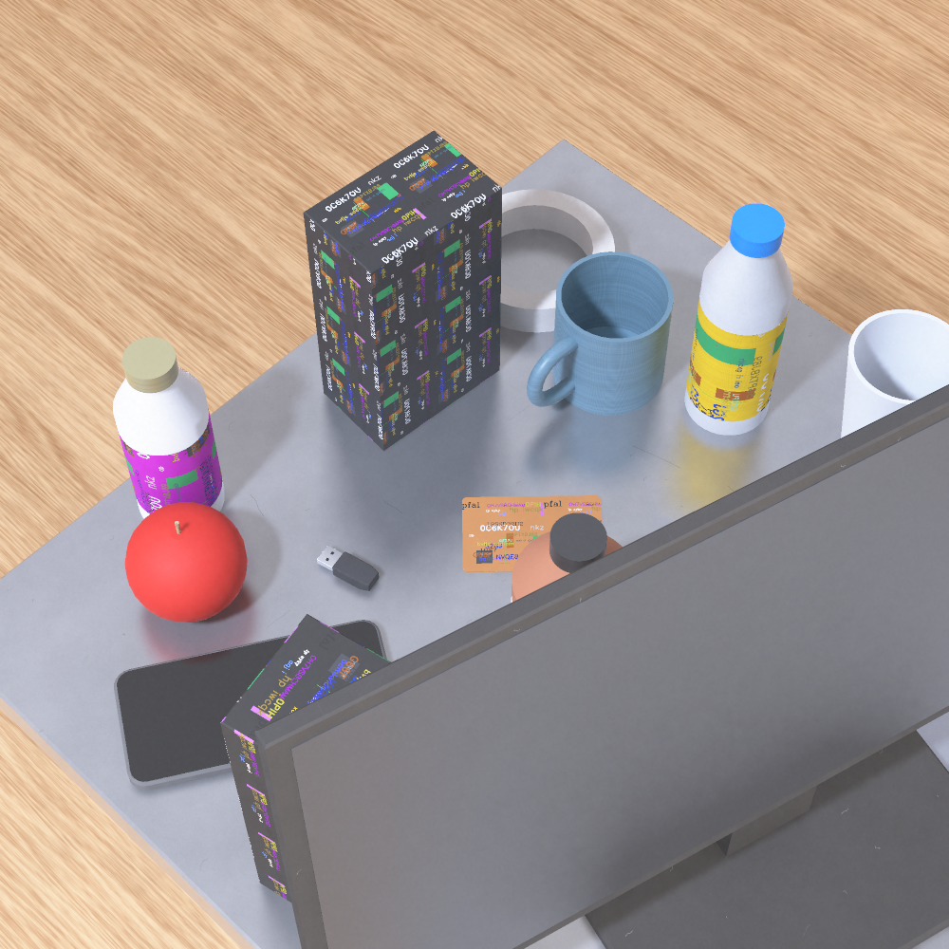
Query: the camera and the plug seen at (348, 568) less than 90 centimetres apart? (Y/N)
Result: N
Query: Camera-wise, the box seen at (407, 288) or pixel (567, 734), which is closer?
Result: pixel (567, 734)
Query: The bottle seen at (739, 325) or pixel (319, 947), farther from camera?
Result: bottle seen at (739, 325)
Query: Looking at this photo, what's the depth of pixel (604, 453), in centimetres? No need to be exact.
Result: 121
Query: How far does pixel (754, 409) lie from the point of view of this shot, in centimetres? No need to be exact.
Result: 120
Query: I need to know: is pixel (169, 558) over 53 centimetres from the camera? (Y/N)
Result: Y
